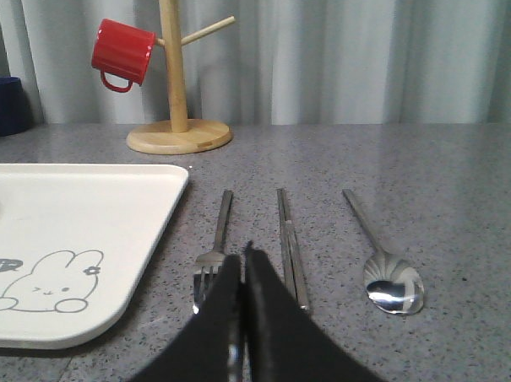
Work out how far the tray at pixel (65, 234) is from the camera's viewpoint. Approx. 34.6 centimeters
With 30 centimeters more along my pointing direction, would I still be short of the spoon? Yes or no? No
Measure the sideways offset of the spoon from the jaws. Right by 9.7 centimeters
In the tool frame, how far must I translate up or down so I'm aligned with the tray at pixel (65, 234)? Down by 10.1 centimeters
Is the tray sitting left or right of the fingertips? Left
